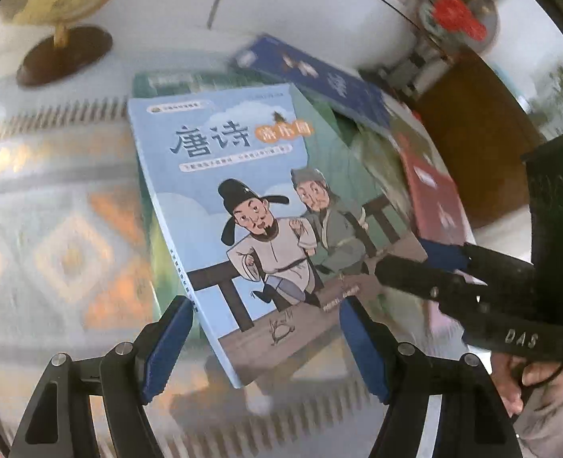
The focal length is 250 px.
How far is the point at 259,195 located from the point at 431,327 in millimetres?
244

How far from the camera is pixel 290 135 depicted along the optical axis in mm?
193

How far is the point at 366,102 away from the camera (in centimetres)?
30.8

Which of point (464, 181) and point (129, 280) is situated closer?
point (129, 280)

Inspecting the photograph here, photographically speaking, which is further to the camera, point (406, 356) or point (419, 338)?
point (419, 338)

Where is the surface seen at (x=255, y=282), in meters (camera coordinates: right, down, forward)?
(-0.014, 0.030, 0.133)

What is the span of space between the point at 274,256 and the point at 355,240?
0.199 feet

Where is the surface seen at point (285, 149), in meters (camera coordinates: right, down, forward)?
(0.003, -0.062, 0.185)

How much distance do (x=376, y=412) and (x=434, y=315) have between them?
0.134 meters

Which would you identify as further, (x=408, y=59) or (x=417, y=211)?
(x=408, y=59)

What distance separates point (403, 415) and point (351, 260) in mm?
119

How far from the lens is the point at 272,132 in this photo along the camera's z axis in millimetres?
188

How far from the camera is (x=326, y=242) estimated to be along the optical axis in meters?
0.159

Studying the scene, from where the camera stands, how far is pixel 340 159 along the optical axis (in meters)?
0.197

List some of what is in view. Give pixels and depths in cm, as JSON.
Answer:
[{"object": "light-blue poetry book", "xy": [228, 159], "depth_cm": 16.3}]

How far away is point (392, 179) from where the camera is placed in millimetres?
261

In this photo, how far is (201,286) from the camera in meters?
0.121

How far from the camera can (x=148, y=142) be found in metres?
0.143
